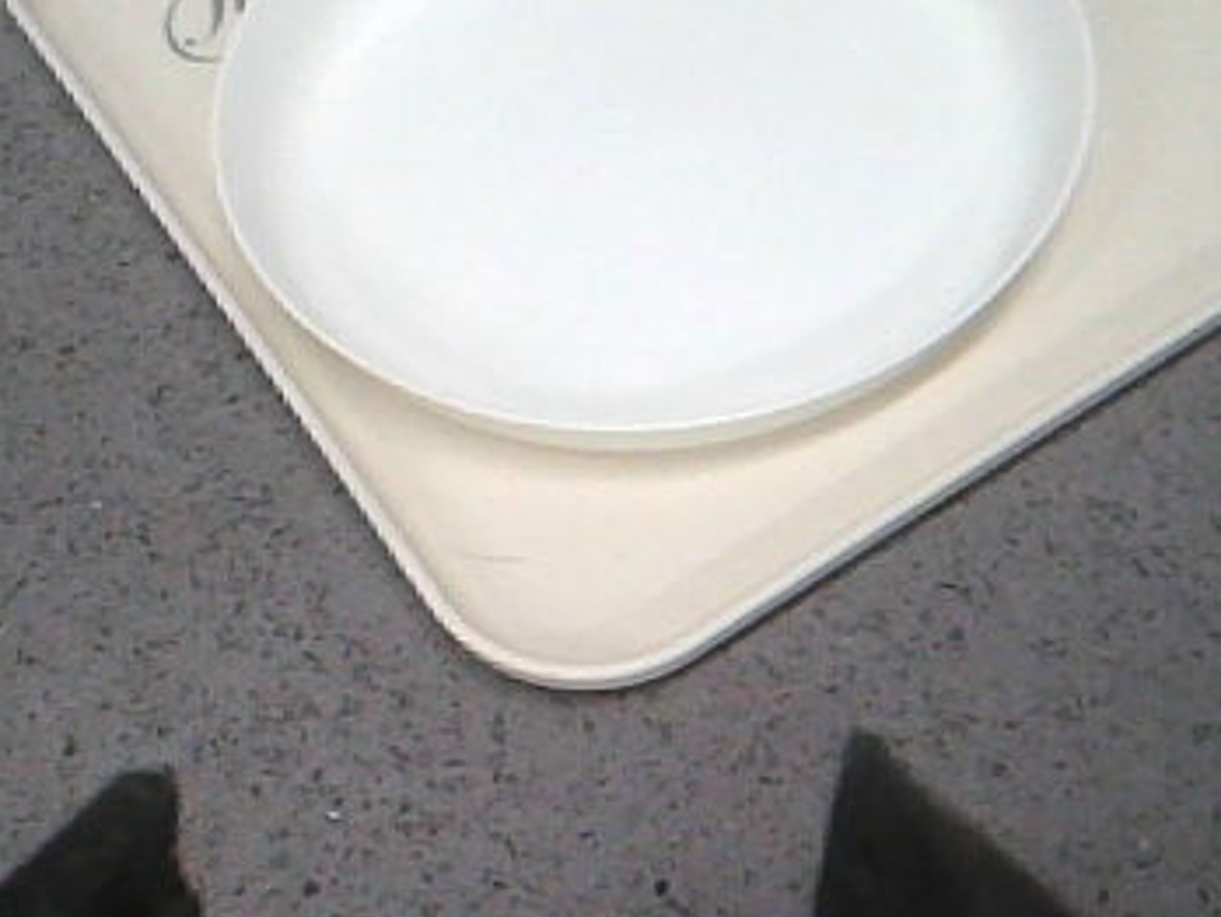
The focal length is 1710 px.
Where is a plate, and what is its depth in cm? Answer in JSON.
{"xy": [648, 117], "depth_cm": 37.8}
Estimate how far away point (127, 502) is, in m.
0.34
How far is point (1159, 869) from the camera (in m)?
0.28
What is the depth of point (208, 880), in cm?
29.8
